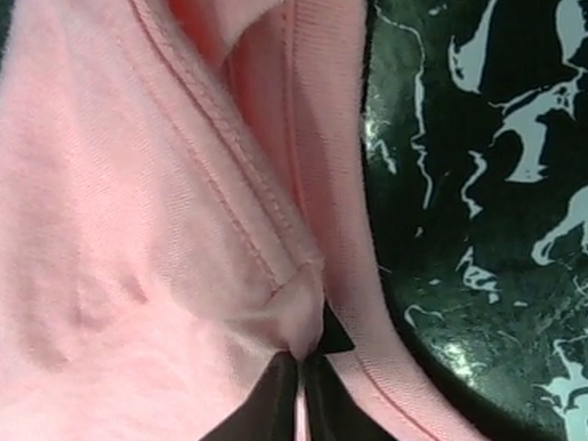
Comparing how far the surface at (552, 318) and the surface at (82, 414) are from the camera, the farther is the surface at (82, 414).
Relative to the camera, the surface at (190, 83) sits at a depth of 109 millimetres.
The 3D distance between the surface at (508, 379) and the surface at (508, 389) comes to 3 millimetres.
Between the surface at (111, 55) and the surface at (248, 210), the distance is 36 millimetres.
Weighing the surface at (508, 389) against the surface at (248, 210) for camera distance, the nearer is the surface at (248, 210).
